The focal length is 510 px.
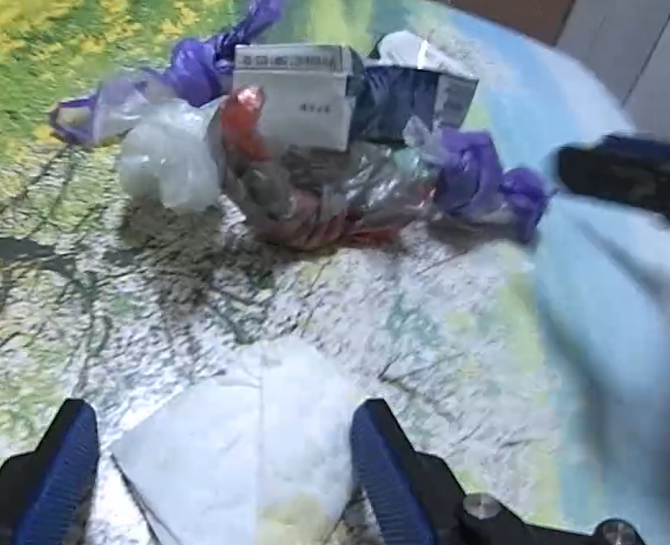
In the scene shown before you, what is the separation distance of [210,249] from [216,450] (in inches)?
2.95

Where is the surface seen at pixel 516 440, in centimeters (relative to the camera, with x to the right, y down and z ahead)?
(6.3, 5.5, 15.5)

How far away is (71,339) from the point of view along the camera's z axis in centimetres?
13.1

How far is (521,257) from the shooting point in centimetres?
21.7

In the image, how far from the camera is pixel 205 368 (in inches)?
5.51

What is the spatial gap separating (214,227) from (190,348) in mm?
51

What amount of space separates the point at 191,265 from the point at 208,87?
0.087 meters

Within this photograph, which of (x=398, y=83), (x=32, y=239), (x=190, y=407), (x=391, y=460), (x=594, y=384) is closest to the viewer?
(x=391, y=460)

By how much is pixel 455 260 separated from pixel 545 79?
0.932ft

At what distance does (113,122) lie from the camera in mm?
186

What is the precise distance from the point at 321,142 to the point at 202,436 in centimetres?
10.1

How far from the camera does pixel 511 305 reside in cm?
19.5

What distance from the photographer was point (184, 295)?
154mm

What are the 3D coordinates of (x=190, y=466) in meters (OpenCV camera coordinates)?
(-0.034, 0.048, 0.113)

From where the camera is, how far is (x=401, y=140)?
7.92 inches

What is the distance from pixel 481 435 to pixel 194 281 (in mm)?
106

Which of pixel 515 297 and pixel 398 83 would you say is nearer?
pixel 515 297

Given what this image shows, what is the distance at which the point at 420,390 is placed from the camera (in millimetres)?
157

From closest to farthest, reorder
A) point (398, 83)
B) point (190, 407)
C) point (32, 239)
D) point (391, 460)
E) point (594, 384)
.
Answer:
point (391, 460), point (190, 407), point (32, 239), point (594, 384), point (398, 83)

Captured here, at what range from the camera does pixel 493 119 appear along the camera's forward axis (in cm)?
29.9

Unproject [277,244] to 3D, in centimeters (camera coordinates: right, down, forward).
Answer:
(-2.0, -1.0, 17.8)

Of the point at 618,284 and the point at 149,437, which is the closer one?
the point at 149,437

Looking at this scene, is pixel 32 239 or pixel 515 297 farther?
pixel 515 297
